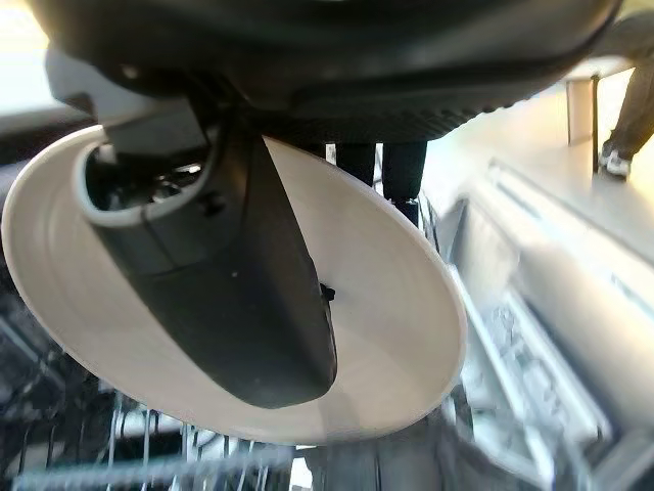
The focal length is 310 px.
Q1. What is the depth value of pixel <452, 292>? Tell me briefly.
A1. Estimated at 104 mm.

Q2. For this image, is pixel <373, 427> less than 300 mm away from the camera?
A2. yes

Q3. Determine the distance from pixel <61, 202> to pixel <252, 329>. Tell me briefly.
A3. Approximately 86 mm.

